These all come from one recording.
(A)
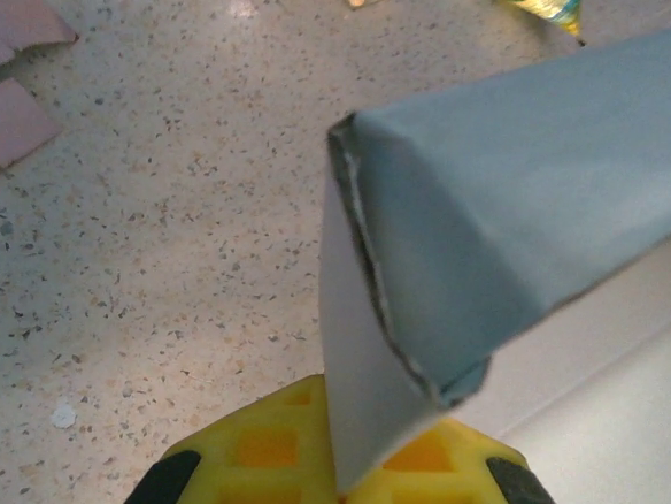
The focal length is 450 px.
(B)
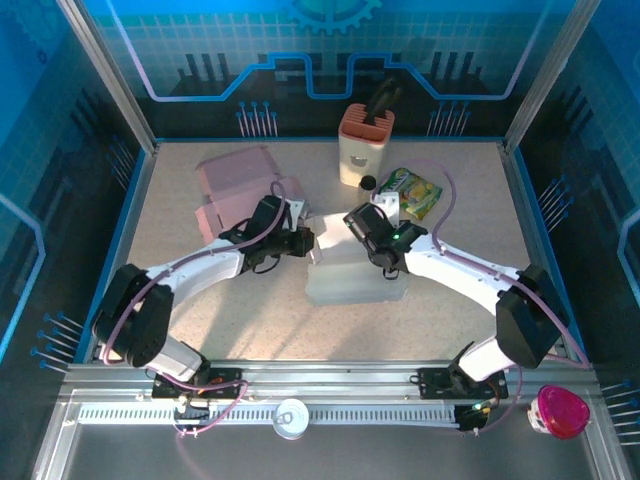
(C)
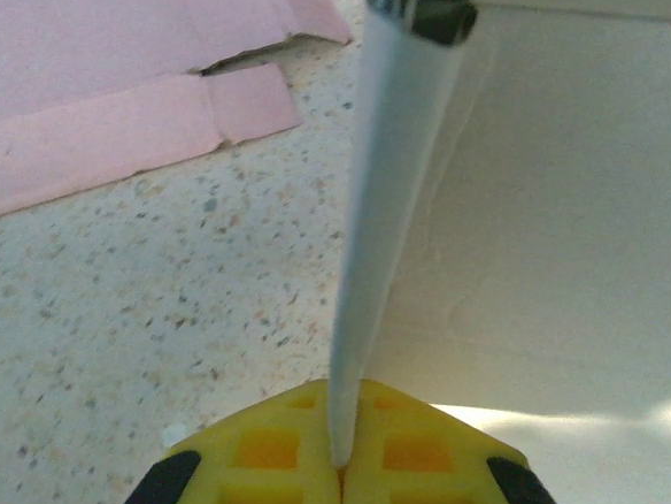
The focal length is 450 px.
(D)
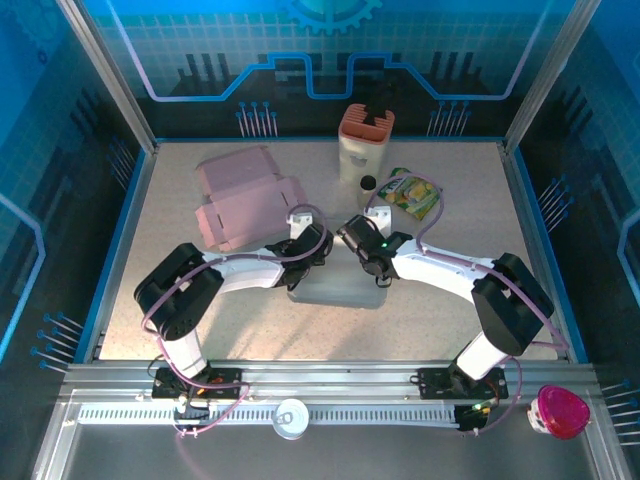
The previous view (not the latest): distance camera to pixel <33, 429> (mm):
124
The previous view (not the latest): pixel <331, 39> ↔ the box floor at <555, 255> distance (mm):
124
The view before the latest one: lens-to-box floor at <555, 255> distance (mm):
90
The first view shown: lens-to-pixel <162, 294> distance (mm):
181
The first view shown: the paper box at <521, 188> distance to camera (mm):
43
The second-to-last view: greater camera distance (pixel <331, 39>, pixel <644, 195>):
pixel <331, 39>
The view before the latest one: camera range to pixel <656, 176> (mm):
75
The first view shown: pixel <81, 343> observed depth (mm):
166
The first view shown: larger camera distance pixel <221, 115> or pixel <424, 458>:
pixel <221, 115>
